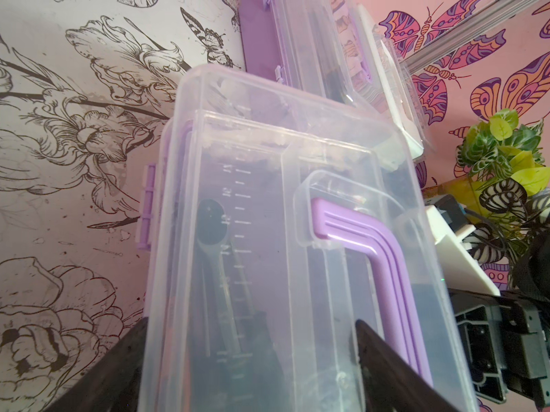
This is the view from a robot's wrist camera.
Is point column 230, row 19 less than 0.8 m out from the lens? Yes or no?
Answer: Yes.
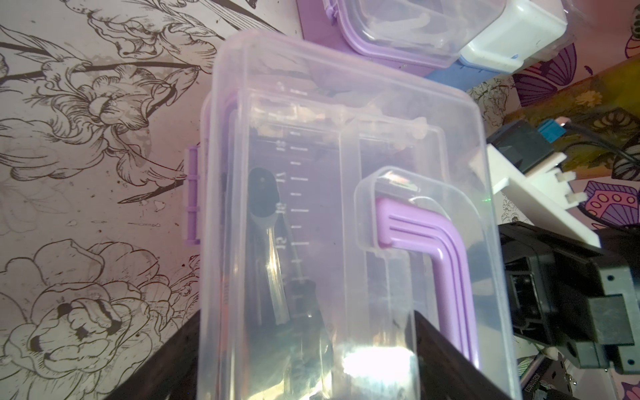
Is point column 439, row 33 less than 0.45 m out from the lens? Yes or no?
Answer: Yes.
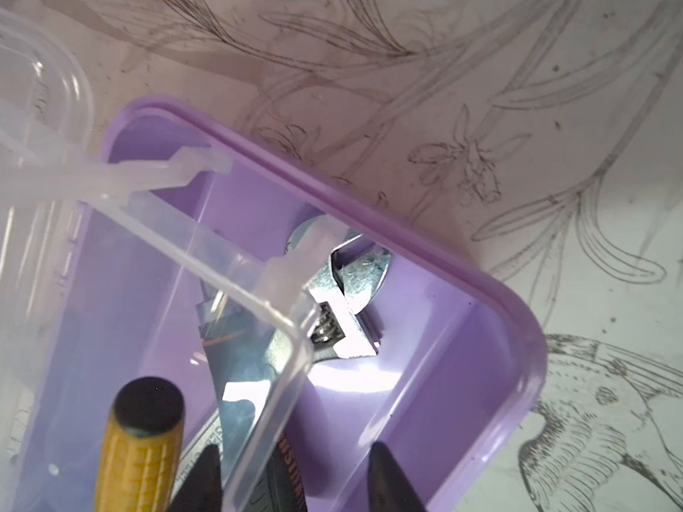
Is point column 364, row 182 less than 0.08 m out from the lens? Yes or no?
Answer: No.
